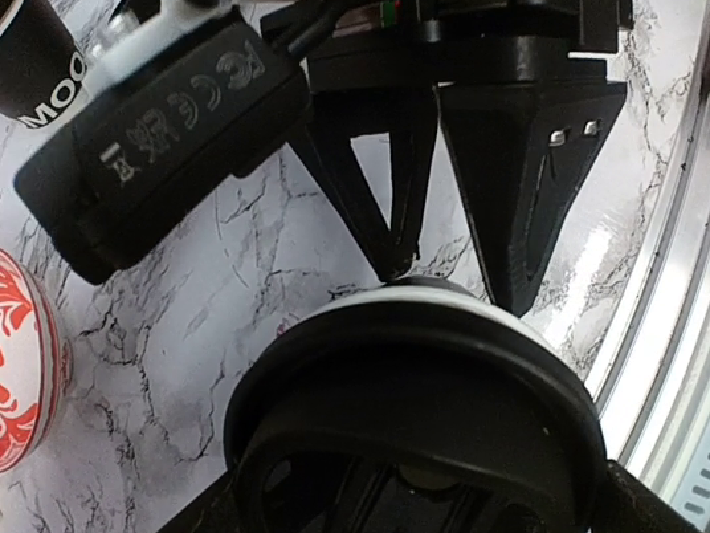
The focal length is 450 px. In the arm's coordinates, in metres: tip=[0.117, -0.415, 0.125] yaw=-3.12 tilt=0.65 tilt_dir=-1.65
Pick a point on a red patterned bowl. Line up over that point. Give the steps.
Red patterned bowl: at (37, 383)
Where the gripper would land: (423, 492)
Offset right in the image ≈ -0.163 m
Offset up in the image ≈ 0.014 m
Image right, in the arm's axes = (cos(yaw), sin(yaw)) = (cos(-3.12), sin(-3.12)) = (-1.000, -0.022)
Image up, in the arm's axes = (-sin(yaw), cos(yaw)) = (0.022, -1.000)
Move = offset right × image right + offset up × image up = -0.163 × (-1.000, -0.022) + 0.014 × (0.022, -1.000) = (0.163, -0.010) m
Target = tip + move = (0.117, -0.415) + (0.163, -0.010) = (0.280, -0.425) m
Length of the move = √(0.163² + (-0.010)²) = 0.163 m
Lined up already (within 0.02 m)? 0.163 ≥ 0.02, so no
